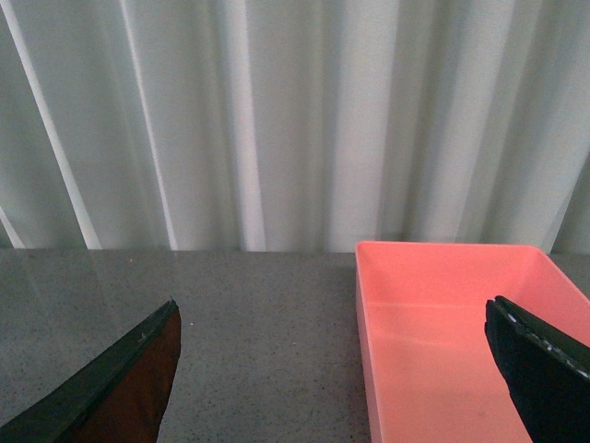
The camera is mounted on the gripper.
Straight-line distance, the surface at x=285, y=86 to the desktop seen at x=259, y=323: 34.5 cm.
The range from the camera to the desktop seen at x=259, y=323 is 51.1 cm.
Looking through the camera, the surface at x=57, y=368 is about 45.0 cm away.
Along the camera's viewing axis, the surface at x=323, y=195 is 63.8 cm out.
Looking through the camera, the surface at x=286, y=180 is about 61.7 cm away.
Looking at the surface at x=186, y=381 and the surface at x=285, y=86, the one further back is the surface at x=285, y=86.
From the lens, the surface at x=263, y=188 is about 61.3 cm away.
